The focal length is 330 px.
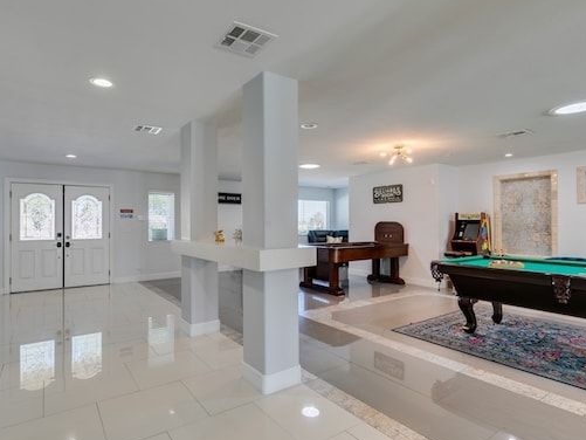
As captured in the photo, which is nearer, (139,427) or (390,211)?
(139,427)

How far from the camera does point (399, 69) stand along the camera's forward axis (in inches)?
104

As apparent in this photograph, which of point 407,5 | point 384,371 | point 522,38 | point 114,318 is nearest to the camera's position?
point 407,5

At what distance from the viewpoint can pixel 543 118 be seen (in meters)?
4.07

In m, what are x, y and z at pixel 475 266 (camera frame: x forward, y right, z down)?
(3.83, 2.02, 0.52)

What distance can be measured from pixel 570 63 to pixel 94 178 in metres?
7.74

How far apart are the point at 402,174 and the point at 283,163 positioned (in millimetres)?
5605

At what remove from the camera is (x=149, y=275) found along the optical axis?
25.1 feet

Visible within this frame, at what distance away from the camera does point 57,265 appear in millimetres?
6466

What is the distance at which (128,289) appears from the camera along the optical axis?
6.59 meters

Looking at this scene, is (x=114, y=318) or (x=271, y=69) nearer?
(x=271, y=69)

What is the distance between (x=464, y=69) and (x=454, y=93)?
510 mm

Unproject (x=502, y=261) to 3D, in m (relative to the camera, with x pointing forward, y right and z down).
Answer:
(4.27, 2.58, 0.51)

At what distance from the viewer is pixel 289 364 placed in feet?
9.07

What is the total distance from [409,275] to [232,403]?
19.4 feet

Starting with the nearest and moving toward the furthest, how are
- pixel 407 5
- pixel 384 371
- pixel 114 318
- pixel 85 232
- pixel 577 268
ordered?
pixel 407 5, pixel 384 371, pixel 577 268, pixel 114 318, pixel 85 232

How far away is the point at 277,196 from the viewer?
2701 millimetres

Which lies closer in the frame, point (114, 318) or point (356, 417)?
point (356, 417)

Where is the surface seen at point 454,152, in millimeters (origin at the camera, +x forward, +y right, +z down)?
(5960, 2807, -1180)

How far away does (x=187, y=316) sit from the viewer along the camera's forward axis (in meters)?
4.02

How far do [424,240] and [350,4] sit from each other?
20.4 feet

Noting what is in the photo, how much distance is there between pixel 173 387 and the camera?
2663mm

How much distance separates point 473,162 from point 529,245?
188cm
